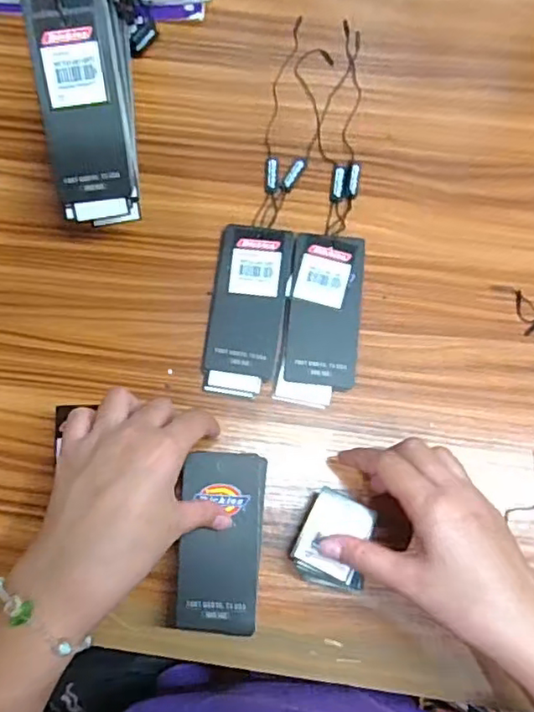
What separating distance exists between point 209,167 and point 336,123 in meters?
0.102

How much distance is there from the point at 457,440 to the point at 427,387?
0.135ft

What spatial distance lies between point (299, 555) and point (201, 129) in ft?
1.062

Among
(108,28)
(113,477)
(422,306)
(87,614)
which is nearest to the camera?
(87,614)

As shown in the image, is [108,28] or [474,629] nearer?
[474,629]

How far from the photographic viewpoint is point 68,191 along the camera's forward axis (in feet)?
1.294

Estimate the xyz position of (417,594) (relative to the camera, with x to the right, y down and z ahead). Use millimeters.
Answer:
(81, 130, 328)

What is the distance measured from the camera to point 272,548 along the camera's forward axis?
398mm

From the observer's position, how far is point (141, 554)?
29.2 centimetres

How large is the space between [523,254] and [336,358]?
0.156 metres

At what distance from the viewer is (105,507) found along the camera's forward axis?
287mm

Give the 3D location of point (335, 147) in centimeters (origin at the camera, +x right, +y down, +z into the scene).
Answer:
(4.9, -15.5, 47.4)

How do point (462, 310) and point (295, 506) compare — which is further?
point (462, 310)

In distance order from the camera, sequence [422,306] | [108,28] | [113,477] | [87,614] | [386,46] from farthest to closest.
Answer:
[386,46], [422,306], [108,28], [113,477], [87,614]

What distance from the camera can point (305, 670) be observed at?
382mm

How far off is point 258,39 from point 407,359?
280mm

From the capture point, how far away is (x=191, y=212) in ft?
1.494

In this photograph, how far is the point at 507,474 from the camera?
41.9 centimetres

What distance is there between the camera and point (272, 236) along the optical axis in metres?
0.442

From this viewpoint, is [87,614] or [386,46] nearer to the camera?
[87,614]

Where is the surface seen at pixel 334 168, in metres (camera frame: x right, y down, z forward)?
(0.048, -0.138, 0.468)

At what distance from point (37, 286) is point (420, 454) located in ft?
0.951

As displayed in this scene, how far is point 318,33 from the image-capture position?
500mm
